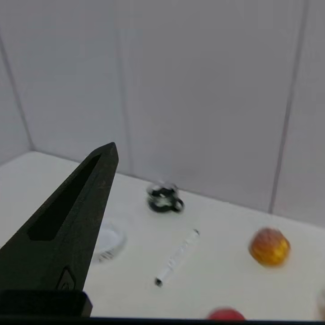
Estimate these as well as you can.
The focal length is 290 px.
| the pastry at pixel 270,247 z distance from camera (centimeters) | 56.5 |
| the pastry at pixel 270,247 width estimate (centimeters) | 7.6 |
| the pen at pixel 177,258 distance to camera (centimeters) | 59.1 |
